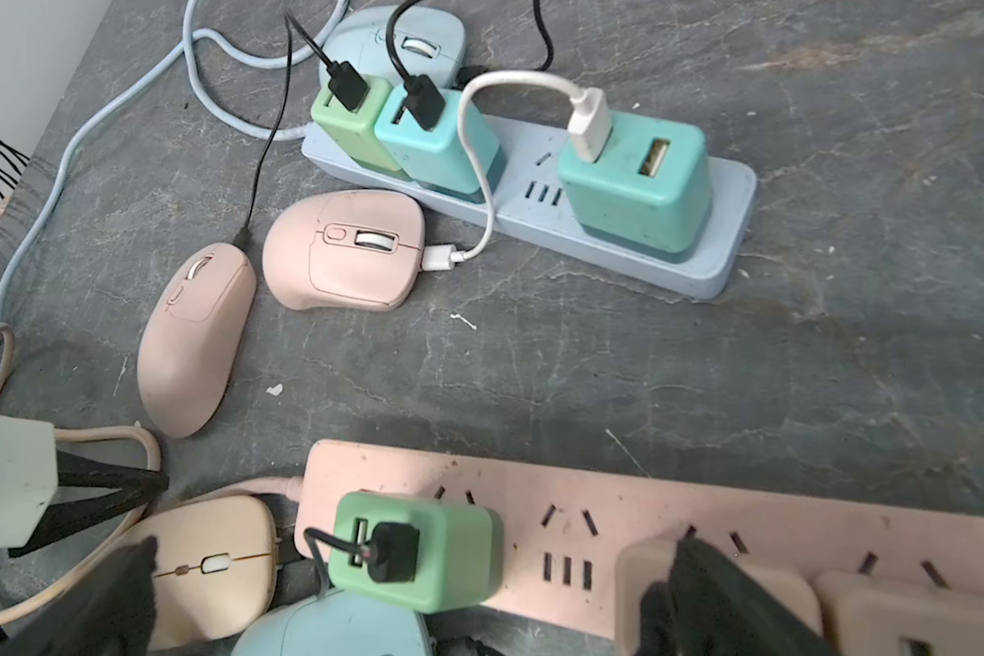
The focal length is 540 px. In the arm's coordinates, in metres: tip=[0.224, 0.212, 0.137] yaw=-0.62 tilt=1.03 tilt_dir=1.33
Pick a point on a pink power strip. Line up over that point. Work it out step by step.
Pink power strip: pixel (578, 509)
Going straight down, the gripper lands at: (583, 560)
Gap right in the picture ≈ 0.000 m
Gap up in the picture ≈ 0.014 m
Picture right, in the arm's axes = (cos(yaw), sin(yaw)) = (cos(-0.62), sin(-0.62)) = (0.814, -0.581)
Picture up, in the arm's axes = (-sin(yaw), cos(yaw)) = (0.581, 0.814)
Move = gap right × picture right + gap up × picture up = 0.000 × (0.814, -0.581) + 0.014 × (0.581, 0.814) = (0.008, 0.011) m
New position = tip + move = (0.224, 0.212) + (0.008, 0.011) = (0.232, 0.223) m
Distance to move = √(0.008² + 0.011²) = 0.014 m
Already lined up (within 0.02 m)? 0.014 < 0.02, so yes
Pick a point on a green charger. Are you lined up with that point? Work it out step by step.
Green charger: pixel (415, 554)
Going straight down, the gripper lands at: (583, 560)
Gap right in the picture ≈ -0.033 m
Gap up in the picture ≈ 0.001 m
Picture right, in the arm's axes = (cos(yaw), sin(yaw)) = (cos(-0.62), sin(-0.62)) = (0.814, -0.581)
Picture up, in the arm's axes = (-sin(yaw), cos(yaw)) = (0.581, 0.814)
Move = gap right × picture right + gap up × picture up = -0.033 × (0.814, -0.581) + 0.001 × (0.581, 0.814) = (-0.026, 0.020) m
New position = tip + move = (0.224, 0.212) + (-0.026, 0.020) = (0.198, 0.232) m
Distance to move = √((-0.026)² + 0.020²) = 0.033 m
Lined up (within 0.02 m)? 0.033 ≥ 0.02, so no
